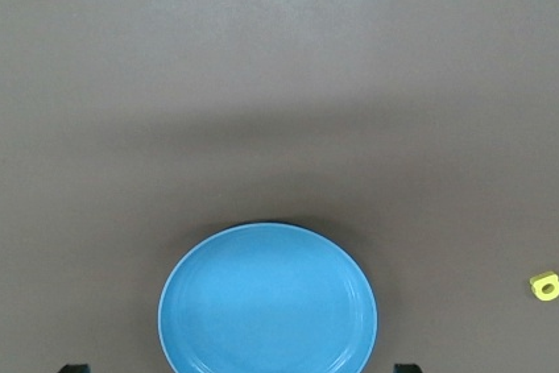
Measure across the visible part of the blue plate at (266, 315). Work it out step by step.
Physical span: about 19.7 cm
Opposite edges: (158, 320), (376, 320)
Apparent span = 376 - 158 = 218 px
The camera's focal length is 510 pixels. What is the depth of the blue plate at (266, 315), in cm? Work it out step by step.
Distance = focal length * physical span / apparent span = 510 * 19.7 / 218 = 46.1 cm
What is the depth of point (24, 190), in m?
0.455
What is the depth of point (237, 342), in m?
0.485
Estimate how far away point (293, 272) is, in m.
0.469
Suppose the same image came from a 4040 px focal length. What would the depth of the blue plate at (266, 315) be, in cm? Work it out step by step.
Distance = focal length * physical span / apparent span = 4040 * 19.7 / 218 = 365.1 cm
